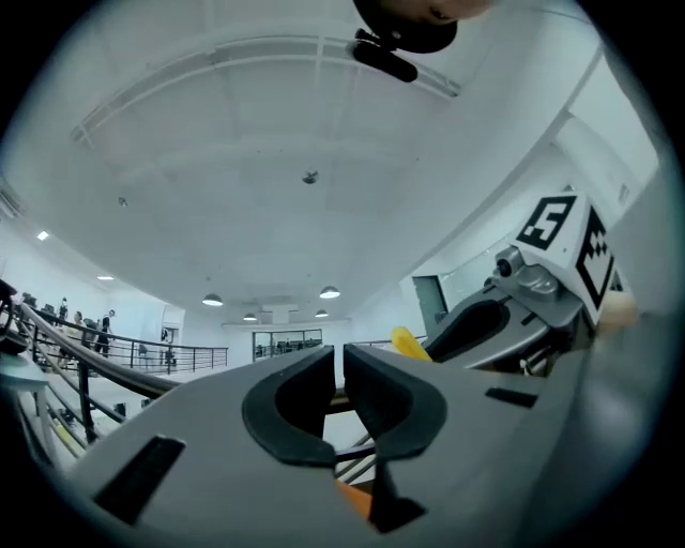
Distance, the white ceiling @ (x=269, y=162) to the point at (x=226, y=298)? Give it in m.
4.82 meters.

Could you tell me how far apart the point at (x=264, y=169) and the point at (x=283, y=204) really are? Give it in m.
0.69 meters.

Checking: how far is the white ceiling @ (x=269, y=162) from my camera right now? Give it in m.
1.90 meters.

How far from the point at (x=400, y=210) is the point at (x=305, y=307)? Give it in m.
5.16 meters.

